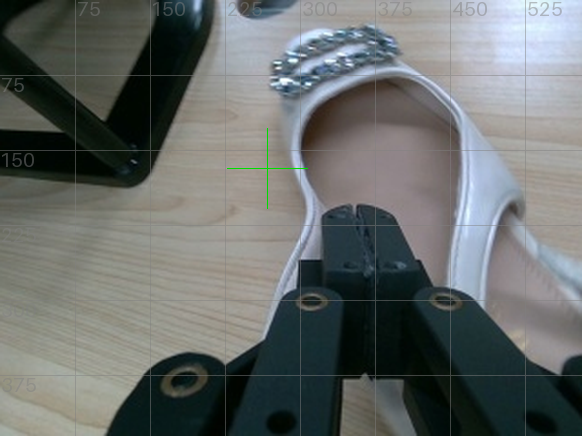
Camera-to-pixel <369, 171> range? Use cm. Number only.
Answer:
18.6
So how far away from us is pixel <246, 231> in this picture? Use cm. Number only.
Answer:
20.0
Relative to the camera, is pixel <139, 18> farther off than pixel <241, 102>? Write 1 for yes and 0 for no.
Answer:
1
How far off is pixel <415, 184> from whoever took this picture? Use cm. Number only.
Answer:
17.4
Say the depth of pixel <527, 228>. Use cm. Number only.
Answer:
15.8
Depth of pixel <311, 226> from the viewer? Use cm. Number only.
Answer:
18.5
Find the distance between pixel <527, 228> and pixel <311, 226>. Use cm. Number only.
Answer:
9.4
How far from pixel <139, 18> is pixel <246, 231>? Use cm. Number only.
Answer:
21.3
